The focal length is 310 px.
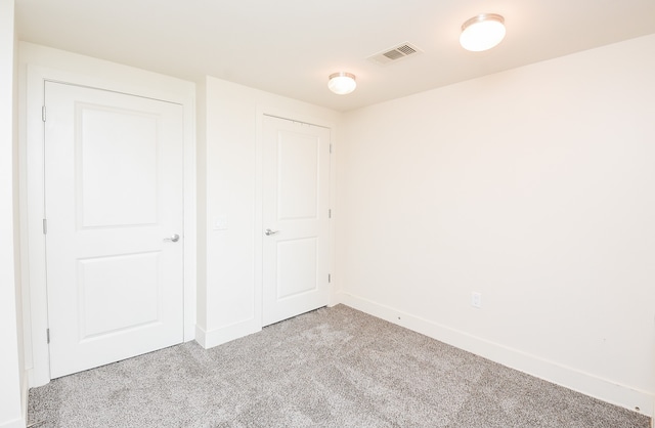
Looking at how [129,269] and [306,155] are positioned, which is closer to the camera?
[129,269]

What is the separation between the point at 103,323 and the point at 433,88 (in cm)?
331

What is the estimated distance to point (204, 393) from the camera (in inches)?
81.1

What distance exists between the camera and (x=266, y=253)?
3084 mm

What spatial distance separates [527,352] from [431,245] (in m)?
1.08

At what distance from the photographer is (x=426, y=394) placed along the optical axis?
2.08 metres

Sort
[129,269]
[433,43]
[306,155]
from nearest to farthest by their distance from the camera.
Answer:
[433,43], [129,269], [306,155]

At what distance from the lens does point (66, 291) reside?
2213mm

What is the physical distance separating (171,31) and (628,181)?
2.94 m

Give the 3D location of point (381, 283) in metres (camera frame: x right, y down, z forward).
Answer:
(0.58, 0.74, 3.37)

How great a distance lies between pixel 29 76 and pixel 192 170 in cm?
116

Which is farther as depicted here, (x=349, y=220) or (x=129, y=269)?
(x=349, y=220)

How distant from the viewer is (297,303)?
3.38m

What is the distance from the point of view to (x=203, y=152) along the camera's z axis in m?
2.64

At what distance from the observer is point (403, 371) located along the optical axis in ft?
7.73

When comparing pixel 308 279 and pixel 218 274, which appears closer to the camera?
pixel 218 274

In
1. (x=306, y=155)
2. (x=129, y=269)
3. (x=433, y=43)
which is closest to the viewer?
(x=433, y=43)

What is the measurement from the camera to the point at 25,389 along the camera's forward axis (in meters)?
1.92

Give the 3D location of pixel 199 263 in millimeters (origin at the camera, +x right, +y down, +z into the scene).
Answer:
(-1128, 436, 2758)

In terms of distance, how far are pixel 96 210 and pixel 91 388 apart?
3.98 ft

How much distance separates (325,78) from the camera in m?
2.61

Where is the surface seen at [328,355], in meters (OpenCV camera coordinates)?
(0.00, 1.16, 2.57)

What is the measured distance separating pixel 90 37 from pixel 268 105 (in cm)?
138
